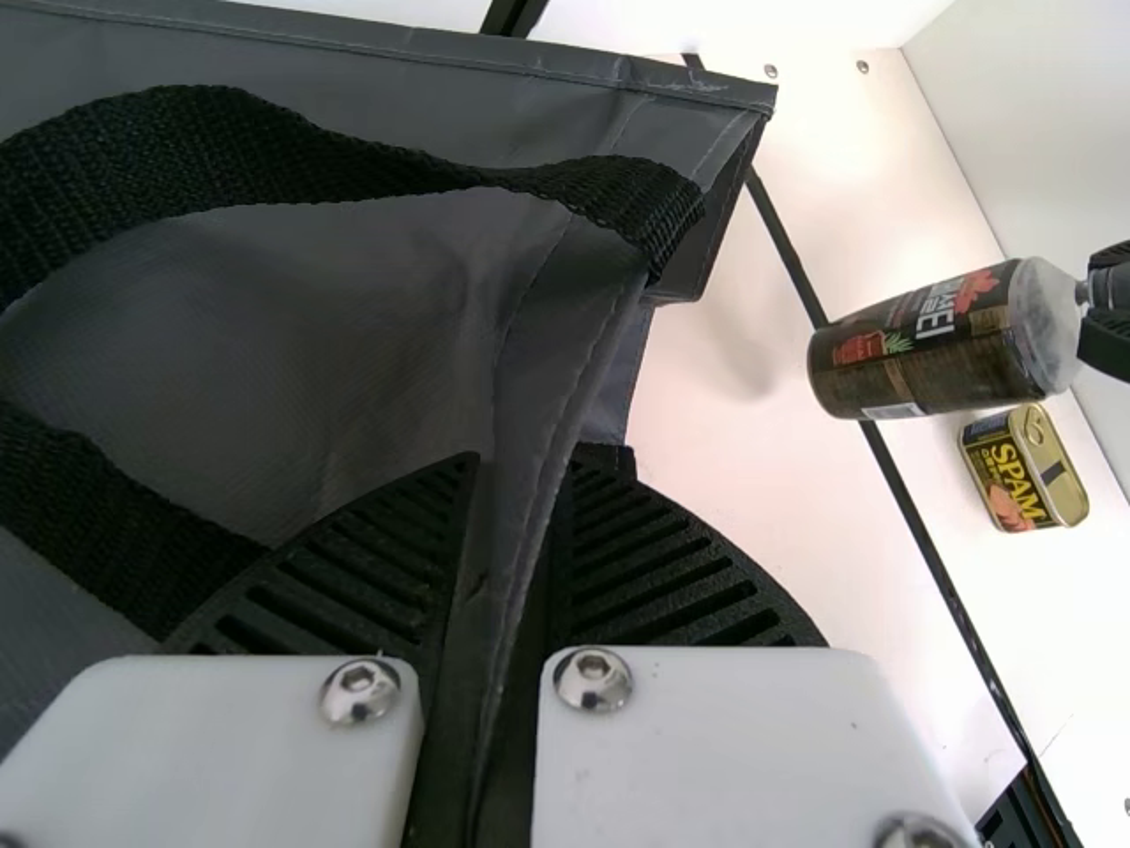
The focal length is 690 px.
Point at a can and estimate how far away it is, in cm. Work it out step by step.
Pixel: (1030, 486)
Edge pixels: (982, 494), (1064, 454)
Size in the image = √((1064 − 982)² + (494 − 454)²) = 91 px
True size ≈ 6.9 cm
Depth = focal length × true size ÷ size in the image = 690 × 6.9 ÷ 91 = 52.3 cm
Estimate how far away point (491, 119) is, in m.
0.219
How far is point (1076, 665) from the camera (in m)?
0.562
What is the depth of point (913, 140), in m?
0.677
